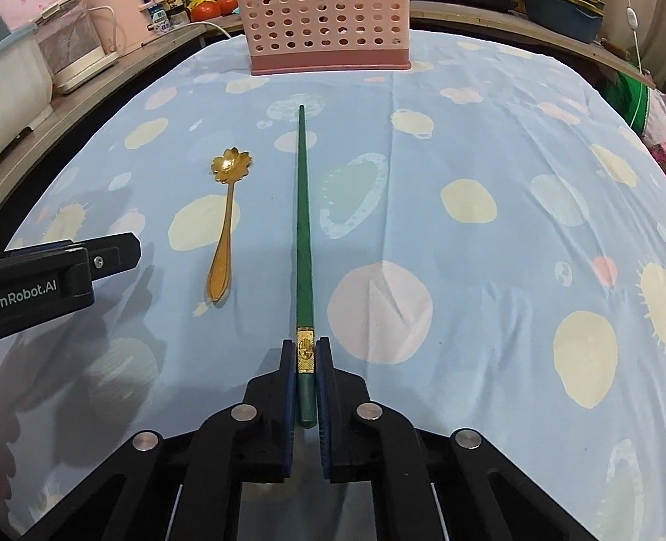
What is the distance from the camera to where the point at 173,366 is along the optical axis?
0.127m

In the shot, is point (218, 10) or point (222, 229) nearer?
point (222, 229)

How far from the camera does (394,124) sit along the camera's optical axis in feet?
0.715

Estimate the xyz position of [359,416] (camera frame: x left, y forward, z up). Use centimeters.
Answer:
(-0.7, 7.6, -3.7)

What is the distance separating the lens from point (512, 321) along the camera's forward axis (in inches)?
4.96

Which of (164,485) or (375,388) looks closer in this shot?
(164,485)

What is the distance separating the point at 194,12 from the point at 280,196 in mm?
859

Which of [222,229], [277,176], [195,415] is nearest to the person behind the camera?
[195,415]

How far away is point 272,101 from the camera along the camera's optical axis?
25.8 centimetres

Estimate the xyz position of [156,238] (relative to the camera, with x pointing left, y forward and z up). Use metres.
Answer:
(0.107, 0.174, 0.020)

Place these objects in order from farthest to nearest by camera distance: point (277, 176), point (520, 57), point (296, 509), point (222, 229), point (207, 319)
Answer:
1. point (520, 57)
2. point (277, 176)
3. point (222, 229)
4. point (207, 319)
5. point (296, 509)

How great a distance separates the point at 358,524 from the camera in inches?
3.38

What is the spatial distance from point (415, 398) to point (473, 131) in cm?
19.5

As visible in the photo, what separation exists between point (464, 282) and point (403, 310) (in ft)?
0.109

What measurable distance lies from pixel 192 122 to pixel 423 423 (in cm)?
29.9

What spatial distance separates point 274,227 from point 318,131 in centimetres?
9.7

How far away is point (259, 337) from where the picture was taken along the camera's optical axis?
13.3 cm

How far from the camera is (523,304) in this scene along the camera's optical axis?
0.130m

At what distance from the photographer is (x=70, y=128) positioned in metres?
0.288

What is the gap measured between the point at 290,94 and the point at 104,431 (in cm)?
29.3

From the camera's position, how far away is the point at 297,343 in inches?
4.85

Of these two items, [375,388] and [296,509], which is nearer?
[296,509]

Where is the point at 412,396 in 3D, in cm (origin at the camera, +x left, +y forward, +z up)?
(-3.1, 11.4, -4.8)
